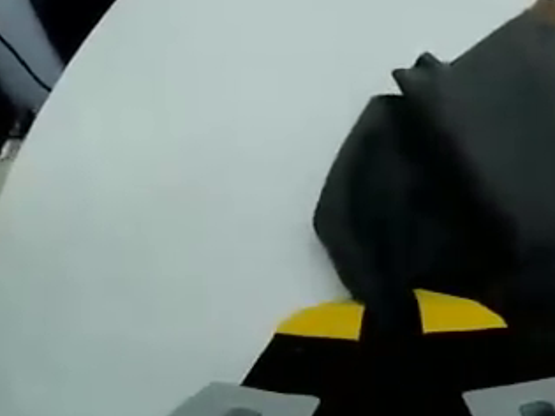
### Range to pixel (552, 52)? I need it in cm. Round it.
15 cm

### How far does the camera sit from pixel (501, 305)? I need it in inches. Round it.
4 in

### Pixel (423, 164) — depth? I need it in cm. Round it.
14 cm

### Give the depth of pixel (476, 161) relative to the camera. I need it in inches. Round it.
5 in

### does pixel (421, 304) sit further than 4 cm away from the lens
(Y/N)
Y

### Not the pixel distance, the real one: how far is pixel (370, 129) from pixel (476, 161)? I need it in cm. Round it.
5 cm

